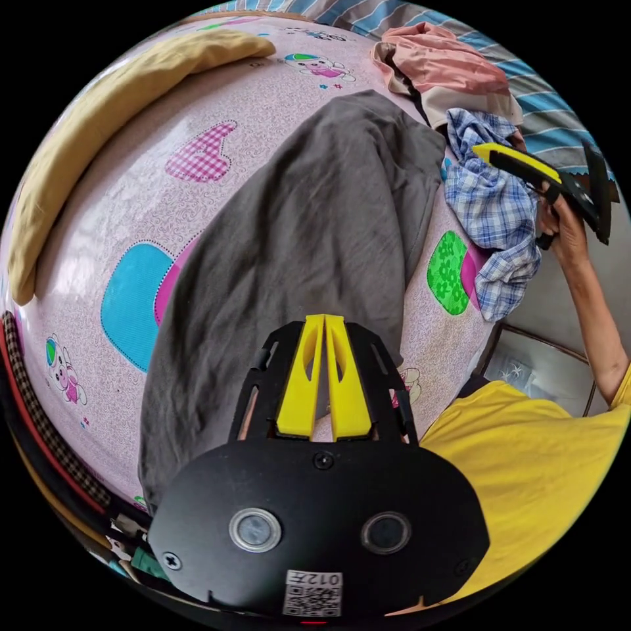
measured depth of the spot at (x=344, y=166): 6.4 inches.
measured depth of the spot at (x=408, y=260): 8.6 inches.
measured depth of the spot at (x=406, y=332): 9.5 inches.
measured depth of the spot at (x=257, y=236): 6.3 inches.
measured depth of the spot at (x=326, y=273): 7.2 inches.
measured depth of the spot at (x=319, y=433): 9.0 inches.
